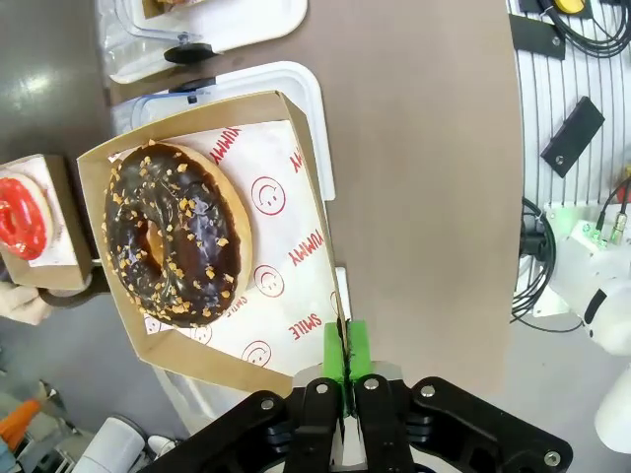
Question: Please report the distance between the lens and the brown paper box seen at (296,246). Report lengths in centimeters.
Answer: 14.8 centimeters

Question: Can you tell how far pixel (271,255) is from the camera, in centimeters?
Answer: 15.2 centimeters

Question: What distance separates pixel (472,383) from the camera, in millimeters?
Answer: 574 millimeters

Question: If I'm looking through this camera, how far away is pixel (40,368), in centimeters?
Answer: 260.3 centimeters

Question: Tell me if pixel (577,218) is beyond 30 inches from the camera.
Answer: No

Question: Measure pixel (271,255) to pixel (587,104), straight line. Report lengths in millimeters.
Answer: 632 millimeters

